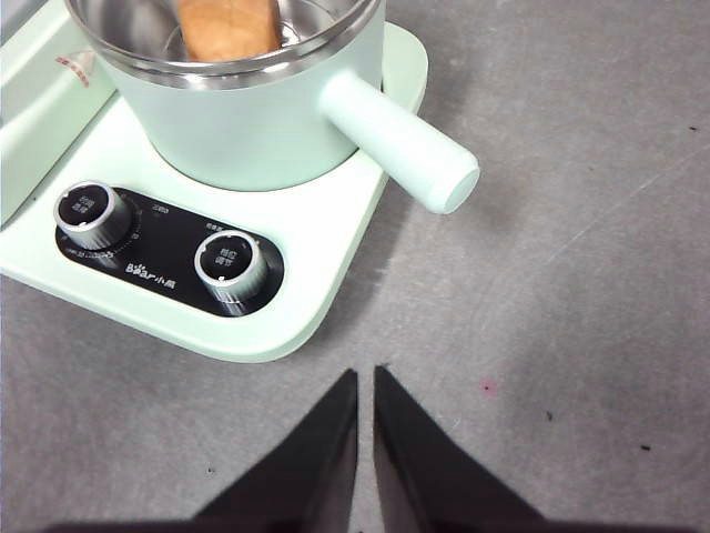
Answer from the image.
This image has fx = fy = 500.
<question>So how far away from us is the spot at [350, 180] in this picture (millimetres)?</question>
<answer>About 300 millimetres.</answer>
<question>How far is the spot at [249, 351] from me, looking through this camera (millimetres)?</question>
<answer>About 254 millimetres.</answer>
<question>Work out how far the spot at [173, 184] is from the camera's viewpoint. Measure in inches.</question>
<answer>About 11.8 inches.</answer>
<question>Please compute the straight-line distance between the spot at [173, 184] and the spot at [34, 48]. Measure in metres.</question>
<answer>About 0.108 metres.</answer>
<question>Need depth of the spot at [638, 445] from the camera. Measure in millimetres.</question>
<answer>About 282 millimetres.</answer>
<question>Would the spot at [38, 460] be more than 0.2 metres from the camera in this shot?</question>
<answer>Yes.</answer>
